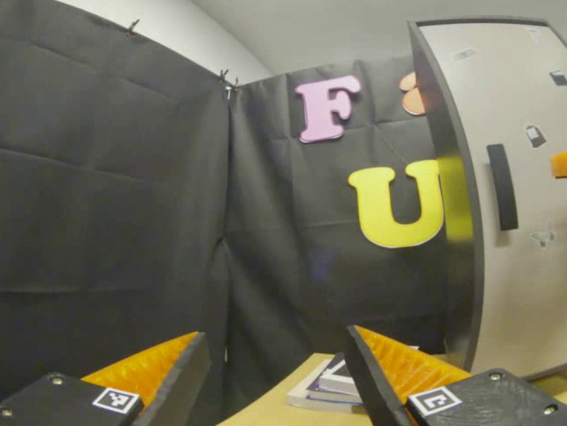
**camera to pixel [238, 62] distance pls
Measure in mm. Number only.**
2246

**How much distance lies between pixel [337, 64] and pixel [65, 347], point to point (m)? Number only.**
1.725

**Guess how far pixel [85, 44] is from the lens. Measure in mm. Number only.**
626

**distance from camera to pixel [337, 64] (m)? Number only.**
1.248

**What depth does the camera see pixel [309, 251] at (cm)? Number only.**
108.7

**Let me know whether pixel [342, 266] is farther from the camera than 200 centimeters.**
No.

